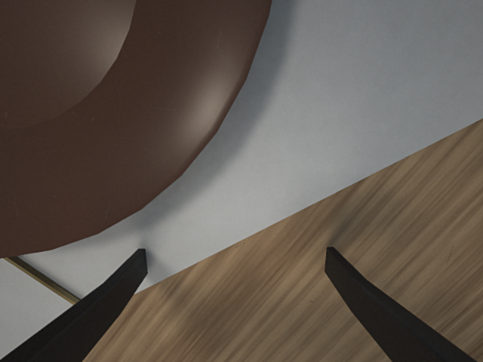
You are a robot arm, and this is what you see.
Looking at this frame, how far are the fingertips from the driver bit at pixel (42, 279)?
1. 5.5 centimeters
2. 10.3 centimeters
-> 2.
